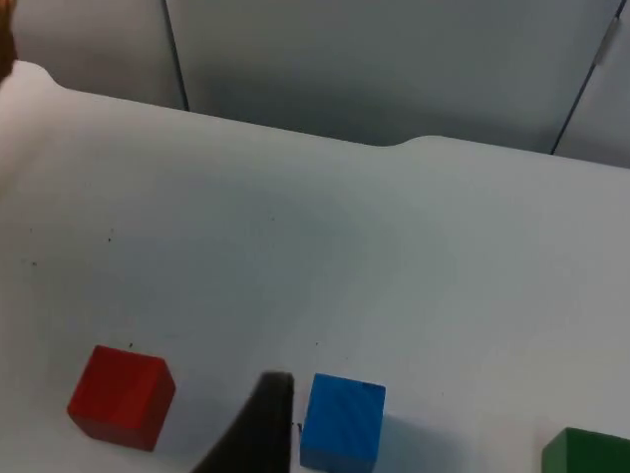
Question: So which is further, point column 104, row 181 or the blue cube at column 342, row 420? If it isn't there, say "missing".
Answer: point column 104, row 181

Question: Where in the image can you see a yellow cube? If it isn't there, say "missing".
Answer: missing

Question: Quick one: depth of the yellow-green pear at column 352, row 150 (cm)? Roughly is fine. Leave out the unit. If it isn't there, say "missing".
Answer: missing

